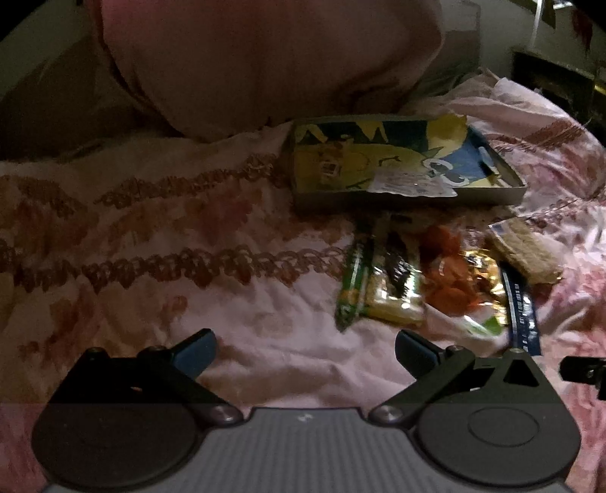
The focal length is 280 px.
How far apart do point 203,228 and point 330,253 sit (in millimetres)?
155

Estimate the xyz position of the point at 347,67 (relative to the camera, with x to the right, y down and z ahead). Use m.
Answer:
(0.101, -0.486, 0.571)

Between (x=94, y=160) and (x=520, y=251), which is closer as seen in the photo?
(x=520, y=251)

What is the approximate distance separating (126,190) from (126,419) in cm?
45.5

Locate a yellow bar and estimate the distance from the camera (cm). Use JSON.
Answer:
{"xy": [394, 299], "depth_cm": 24.1}

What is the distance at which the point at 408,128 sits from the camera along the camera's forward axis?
1.598 feet

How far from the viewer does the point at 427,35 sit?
1.464 ft

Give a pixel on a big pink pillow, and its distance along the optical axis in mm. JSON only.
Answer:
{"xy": [264, 64], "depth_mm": 550}

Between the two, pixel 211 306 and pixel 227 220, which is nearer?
pixel 211 306

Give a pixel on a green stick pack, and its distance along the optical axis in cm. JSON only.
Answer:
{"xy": [352, 280], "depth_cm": 26.3}

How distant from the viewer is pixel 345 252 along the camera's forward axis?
30.1cm

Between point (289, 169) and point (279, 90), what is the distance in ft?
1.204

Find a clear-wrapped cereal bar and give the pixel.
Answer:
(526, 250)

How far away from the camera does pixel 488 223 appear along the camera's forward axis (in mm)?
320

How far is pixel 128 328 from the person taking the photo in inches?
9.09

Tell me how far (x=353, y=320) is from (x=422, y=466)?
0.662 feet

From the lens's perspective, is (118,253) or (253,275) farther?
(118,253)

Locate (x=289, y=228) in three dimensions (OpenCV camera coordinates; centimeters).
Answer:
(-2.0, -4.1, 33.5)

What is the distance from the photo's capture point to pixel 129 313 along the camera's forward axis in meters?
0.245

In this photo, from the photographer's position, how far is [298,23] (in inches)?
18.51

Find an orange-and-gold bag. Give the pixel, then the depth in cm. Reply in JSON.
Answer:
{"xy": [454, 280], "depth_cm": 23.6}

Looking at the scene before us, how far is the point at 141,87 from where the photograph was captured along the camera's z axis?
45.9 cm

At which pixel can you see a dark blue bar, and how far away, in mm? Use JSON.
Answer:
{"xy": [521, 307], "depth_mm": 224}
